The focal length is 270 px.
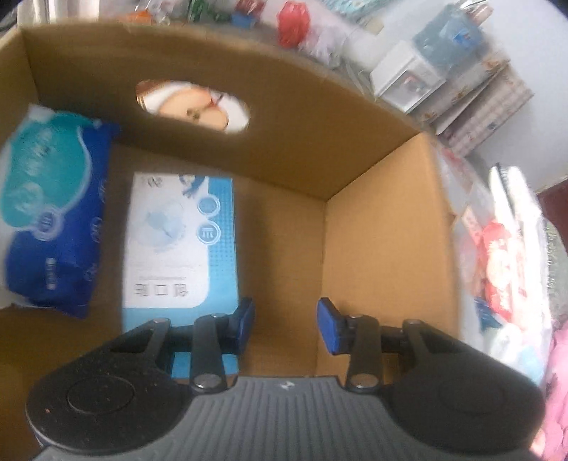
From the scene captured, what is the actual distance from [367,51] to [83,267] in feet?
5.603

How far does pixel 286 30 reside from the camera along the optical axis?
3.445ft

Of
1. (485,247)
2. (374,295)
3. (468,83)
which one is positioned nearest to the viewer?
(374,295)

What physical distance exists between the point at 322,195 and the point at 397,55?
1473 millimetres

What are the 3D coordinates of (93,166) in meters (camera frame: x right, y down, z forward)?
(-0.116, -0.045, 0.124)

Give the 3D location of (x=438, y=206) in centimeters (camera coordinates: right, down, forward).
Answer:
(7.5, -1.8, 11.6)

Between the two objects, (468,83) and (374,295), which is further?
(468,83)

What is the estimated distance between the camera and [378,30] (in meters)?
1.084

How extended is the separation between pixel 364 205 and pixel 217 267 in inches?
4.18

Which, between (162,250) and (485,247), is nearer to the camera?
(162,250)

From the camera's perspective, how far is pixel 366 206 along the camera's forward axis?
17.6 cm

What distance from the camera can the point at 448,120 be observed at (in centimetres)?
134.5

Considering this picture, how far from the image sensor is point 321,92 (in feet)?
0.417

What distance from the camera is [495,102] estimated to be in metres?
1.078

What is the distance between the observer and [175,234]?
0.470 feet

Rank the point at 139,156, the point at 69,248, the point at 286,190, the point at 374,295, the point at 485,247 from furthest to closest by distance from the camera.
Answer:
1. the point at 485,247
2. the point at 286,190
3. the point at 139,156
4. the point at 374,295
5. the point at 69,248

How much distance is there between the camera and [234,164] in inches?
7.51

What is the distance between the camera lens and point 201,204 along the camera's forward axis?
0.153 m

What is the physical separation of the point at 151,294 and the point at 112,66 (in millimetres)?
134

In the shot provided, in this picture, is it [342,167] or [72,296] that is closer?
[72,296]

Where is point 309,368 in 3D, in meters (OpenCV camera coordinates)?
(0.017, 0.097, 0.187)

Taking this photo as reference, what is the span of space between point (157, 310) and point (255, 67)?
13.8 centimetres

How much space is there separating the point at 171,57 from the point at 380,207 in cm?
15.3
